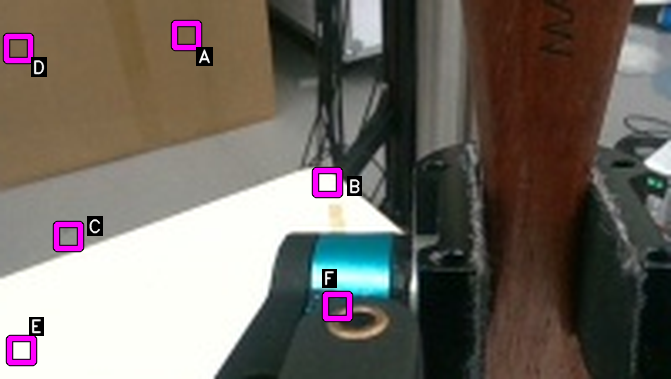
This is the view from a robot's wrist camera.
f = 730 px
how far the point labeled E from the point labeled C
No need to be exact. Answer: Close to 1.2 m.
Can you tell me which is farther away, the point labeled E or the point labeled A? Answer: The point labeled A is further away.
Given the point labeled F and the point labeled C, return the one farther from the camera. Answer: It would be the point labeled C.
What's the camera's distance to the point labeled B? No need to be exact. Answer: I'd say 0.7 m.
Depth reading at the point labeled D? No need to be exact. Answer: Maybe 1.7 m.
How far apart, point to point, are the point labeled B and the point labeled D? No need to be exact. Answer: roughly 1.3 m
